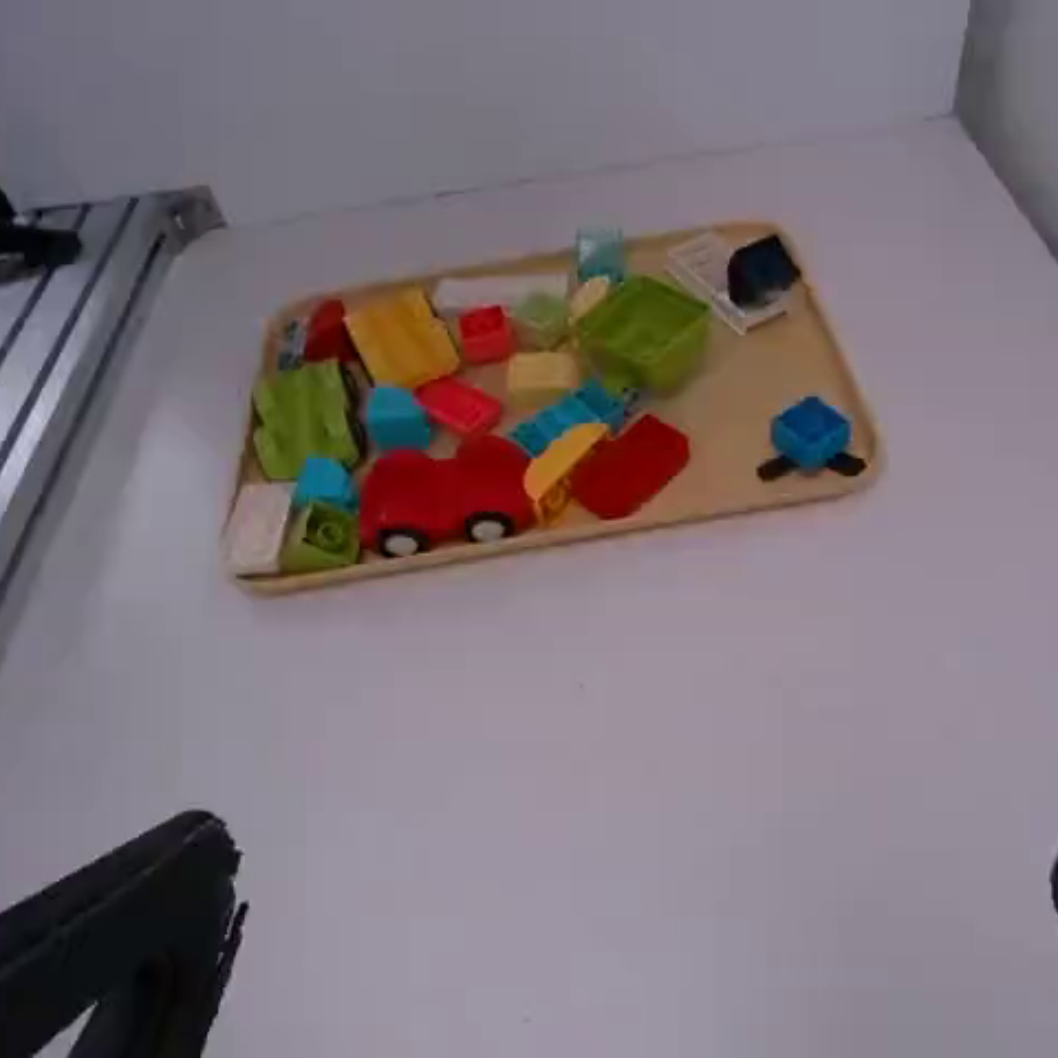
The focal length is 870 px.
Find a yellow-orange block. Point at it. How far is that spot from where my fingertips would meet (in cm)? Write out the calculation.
Where the fingertips would meet: at (650, 856), depth ≈ 9.5 cm
Yellow-orange block: at (404, 340), depth ≈ 56.6 cm
Forward = object depth − fingertip depth = 56.6 − 9.5 = 47.1 cm
Right of the fingertips ≈ -15.8 cm
Down from the fingertips ≈ -16.5 cm
Distance = √(forward² + right² + down²) = √(47.1² + (-15.8)² + (-16.5)²) = 52.3 cm
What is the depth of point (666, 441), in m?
0.49
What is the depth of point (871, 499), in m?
0.48
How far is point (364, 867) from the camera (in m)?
0.38
